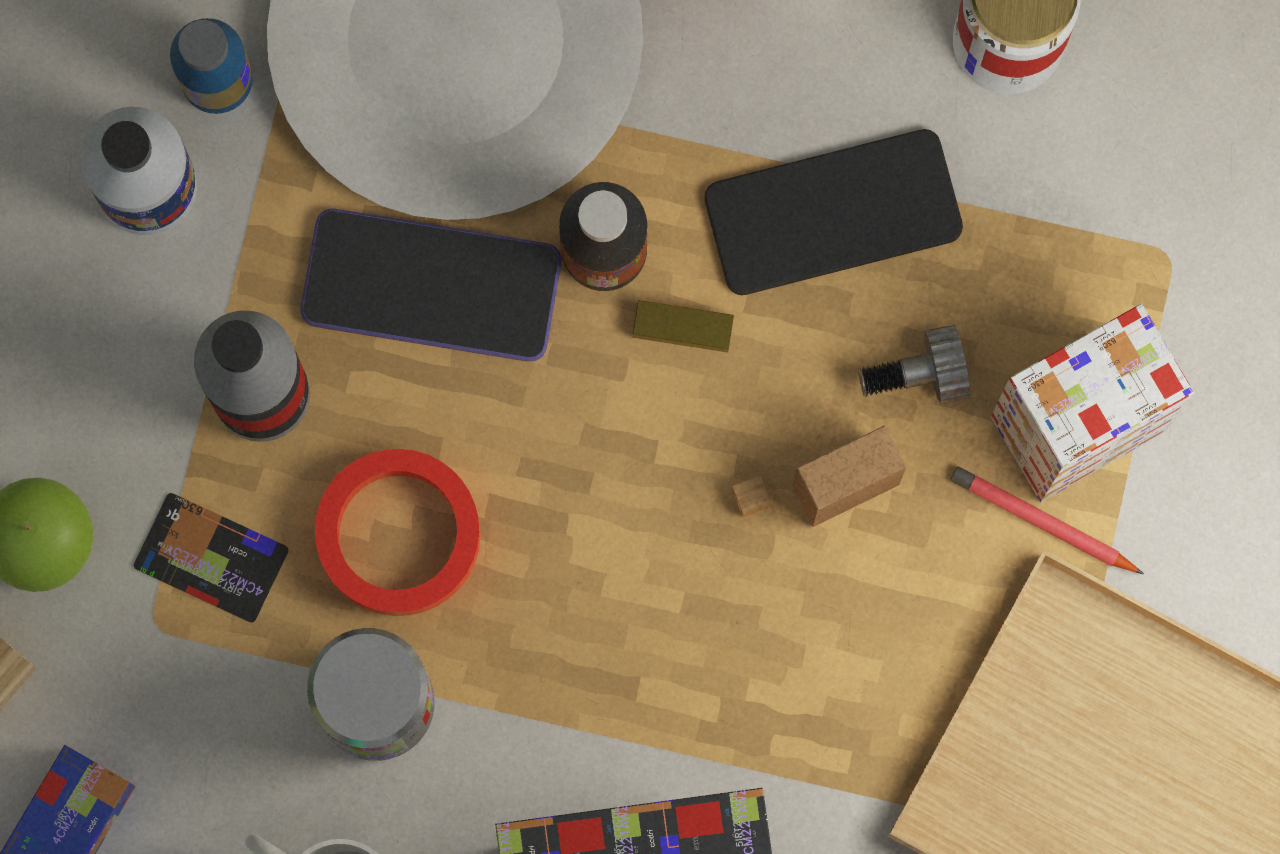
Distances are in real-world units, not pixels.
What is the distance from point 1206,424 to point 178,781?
693 mm

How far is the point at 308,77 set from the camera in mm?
3173

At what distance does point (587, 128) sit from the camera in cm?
316.7

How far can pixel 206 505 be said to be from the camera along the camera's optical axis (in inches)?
123.81

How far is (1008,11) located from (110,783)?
738 millimetres

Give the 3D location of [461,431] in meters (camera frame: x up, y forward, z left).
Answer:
(-0.003, 3.151, 0.114)

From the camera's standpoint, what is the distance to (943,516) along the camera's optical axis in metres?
3.143

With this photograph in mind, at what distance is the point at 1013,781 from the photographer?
10.224 feet

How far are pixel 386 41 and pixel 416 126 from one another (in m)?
0.059

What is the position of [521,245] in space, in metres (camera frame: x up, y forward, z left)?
(0.116, 3.160, 0.076)

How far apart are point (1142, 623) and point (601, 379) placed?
0.378m

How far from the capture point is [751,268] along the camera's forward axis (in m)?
3.158

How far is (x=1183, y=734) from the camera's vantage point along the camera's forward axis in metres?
3.120

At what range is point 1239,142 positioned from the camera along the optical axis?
125.15 inches

